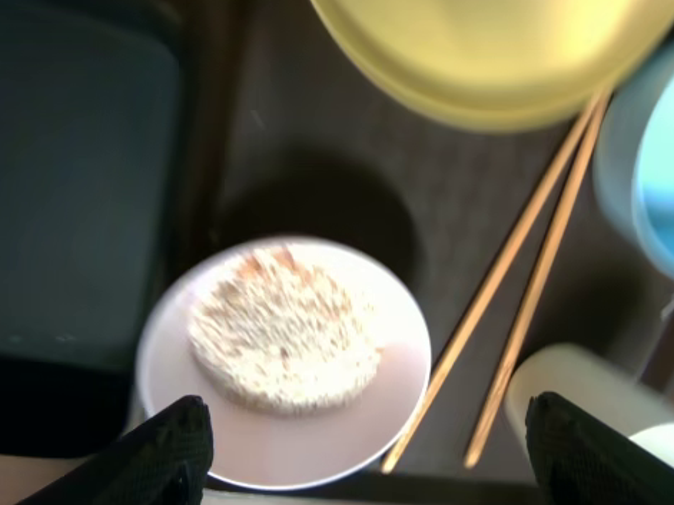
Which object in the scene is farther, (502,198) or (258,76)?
(502,198)

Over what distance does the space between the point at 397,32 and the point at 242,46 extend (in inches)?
2.63

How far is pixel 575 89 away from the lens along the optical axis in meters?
0.21

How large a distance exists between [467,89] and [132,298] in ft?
0.61

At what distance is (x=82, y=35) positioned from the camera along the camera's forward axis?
0.19 meters

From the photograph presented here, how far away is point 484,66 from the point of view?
210mm

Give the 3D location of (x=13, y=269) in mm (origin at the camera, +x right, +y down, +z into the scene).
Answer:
(-144, 8, 215)

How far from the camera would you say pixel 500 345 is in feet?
0.87

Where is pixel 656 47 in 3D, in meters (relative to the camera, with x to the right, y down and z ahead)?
(0.157, -0.101, 0.217)

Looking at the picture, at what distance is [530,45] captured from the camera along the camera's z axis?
0.21 meters

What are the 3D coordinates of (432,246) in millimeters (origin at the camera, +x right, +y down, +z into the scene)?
(50, -3, 239)

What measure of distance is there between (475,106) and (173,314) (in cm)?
16.3

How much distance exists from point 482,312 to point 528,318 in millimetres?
28

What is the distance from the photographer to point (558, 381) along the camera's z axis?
0.24m

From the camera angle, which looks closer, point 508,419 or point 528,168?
point 528,168

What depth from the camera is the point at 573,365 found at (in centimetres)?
24.7

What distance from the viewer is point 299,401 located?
0.24 metres

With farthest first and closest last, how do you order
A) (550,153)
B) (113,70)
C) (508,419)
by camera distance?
1. (508,419)
2. (550,153)
3. (113,70)

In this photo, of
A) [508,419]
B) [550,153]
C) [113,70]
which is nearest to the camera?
[113,70]

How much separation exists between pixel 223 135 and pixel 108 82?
0.05 metres

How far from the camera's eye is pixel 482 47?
0.21m

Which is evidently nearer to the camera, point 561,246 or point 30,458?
point 30,458

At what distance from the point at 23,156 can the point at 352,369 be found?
17.5 cm
